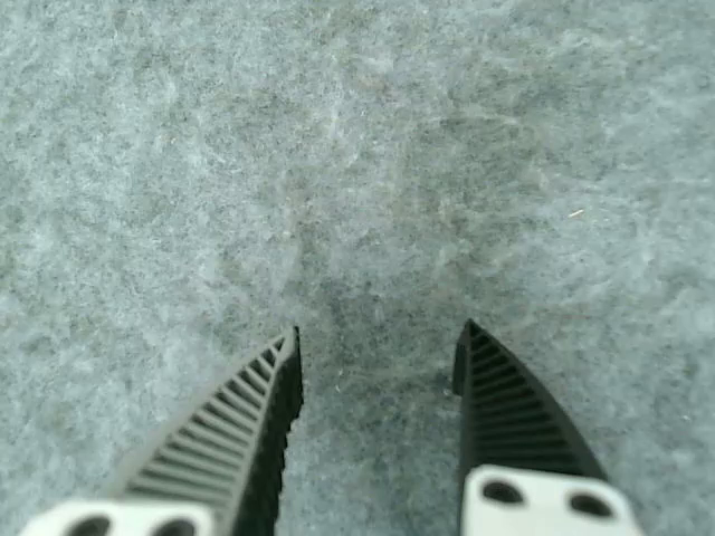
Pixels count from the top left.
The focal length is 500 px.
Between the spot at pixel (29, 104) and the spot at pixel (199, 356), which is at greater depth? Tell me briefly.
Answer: Farther: the spot at pixel (29, 104)
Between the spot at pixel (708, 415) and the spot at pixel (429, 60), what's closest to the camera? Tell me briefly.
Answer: It's the spot at pixel (708, 415).
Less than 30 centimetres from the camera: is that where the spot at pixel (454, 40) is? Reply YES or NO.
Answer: YES
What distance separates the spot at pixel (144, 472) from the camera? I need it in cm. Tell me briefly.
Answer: 8.1 centimetres from the camera.
